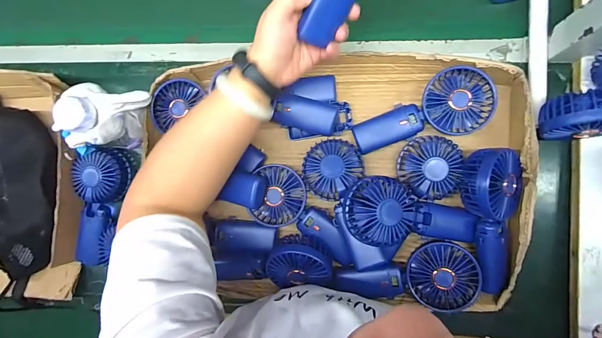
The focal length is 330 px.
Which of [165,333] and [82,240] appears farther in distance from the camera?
[82,240]

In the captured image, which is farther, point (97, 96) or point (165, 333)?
point (97, 96)

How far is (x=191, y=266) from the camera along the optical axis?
30.9 centimetres

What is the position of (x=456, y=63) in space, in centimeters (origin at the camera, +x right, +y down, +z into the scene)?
(20.0, -13.6, 42.0)

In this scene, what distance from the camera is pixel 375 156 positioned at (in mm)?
475

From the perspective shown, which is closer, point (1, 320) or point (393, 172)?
point (393, 172)

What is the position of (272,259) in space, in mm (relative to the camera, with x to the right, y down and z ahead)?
(-38, 119, 428)

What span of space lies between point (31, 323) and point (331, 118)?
68.40 inches

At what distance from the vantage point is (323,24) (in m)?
0.348

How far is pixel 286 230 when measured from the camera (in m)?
0.493

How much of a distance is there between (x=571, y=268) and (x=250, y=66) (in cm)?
47.8

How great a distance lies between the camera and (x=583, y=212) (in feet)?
1.367

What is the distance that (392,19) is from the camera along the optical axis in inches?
21.42

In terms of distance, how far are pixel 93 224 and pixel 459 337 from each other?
1.850ft

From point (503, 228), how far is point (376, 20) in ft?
1.232

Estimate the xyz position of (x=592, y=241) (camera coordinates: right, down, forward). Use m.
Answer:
(0.369, 0.092, 0.413)

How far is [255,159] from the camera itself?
0.474 meters

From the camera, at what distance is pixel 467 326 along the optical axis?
1.512 ft

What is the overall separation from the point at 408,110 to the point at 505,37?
187mm

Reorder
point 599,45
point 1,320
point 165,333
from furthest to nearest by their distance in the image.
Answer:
point 1,320
point 599,45
point 165,333

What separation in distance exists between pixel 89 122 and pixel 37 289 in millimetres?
321

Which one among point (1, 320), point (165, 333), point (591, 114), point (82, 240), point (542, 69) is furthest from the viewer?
point (1, 320)

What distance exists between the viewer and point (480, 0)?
1.589ft
